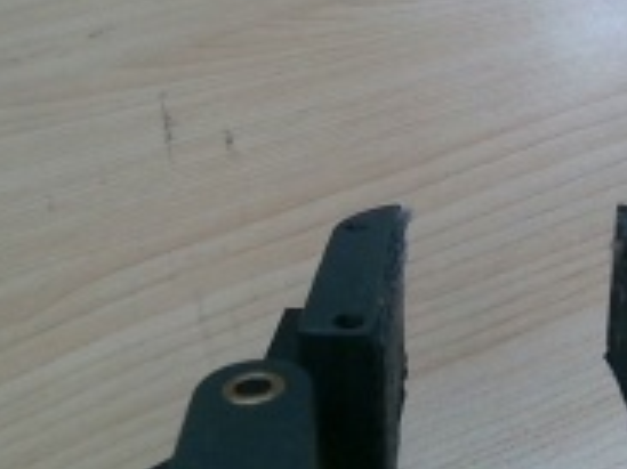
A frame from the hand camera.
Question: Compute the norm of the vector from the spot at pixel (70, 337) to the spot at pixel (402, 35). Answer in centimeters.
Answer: around 16.6cm

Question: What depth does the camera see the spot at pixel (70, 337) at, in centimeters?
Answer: around 23.2cm

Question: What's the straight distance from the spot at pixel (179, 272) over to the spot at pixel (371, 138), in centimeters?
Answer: around 8.0cm

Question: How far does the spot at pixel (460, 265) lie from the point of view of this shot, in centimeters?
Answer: around 22.1cm

